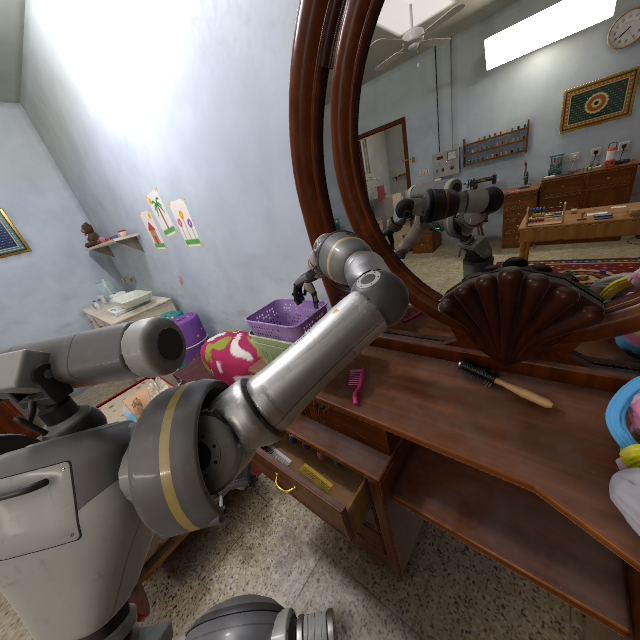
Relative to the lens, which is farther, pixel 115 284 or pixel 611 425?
pixel 115 284

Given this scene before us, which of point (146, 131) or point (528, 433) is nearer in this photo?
point (528, 433)

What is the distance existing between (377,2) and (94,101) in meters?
1.966

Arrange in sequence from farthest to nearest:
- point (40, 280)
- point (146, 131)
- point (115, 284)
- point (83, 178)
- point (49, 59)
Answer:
point (115, 284) > point (40, 280) > point (83, 178) > point (49, 59) > point (146, 131)

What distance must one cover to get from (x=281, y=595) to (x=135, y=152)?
7.917 feet

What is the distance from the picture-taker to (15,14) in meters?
1.644

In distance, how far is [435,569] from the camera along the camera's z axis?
3.335 feet

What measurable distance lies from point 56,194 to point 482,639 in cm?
443.0

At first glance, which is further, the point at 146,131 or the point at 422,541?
the point at 146,131

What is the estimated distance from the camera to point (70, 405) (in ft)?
1.229

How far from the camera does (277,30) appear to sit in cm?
78.5

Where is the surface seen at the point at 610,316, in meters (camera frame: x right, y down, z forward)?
(0.640, -0.008, 0.583)

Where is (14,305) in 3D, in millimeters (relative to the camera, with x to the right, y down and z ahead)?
(-3017, -143, 2614)

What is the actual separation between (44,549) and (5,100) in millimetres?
4013

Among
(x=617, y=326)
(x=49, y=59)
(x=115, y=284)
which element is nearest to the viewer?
(x=617, y=326)

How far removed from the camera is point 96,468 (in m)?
0.321

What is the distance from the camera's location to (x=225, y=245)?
1.503m

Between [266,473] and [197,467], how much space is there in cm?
85.4

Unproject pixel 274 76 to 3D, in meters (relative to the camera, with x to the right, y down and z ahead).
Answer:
(-0.147, -0.788, 0.857)

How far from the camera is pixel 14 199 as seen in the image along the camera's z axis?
2543mm

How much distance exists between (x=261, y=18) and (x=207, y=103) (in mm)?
406

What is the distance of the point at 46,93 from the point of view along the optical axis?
2.027m

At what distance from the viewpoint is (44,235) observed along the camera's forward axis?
2716 millimetres
